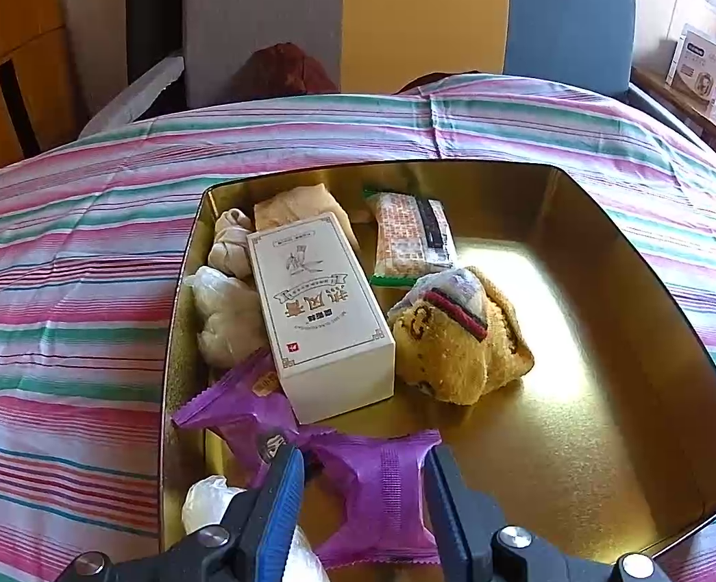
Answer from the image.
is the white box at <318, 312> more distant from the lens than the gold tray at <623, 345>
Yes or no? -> No
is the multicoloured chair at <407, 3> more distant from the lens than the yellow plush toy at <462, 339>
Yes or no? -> Yes
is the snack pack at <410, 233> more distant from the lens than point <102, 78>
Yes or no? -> No
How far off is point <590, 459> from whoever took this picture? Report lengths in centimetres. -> 19.1 cm
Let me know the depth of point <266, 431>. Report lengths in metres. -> 0.166 m
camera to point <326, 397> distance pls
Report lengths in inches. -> 7.4 in
